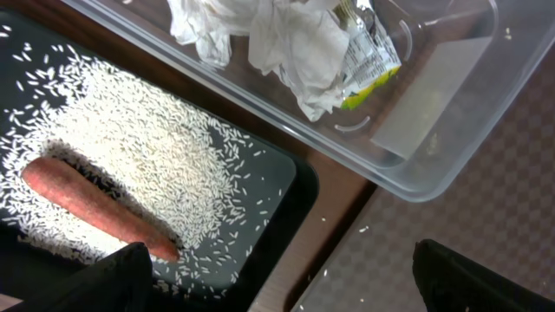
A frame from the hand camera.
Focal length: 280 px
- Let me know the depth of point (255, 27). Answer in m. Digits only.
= 0.176
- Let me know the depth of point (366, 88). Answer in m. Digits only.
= 0.213
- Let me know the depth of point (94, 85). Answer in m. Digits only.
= 0.207
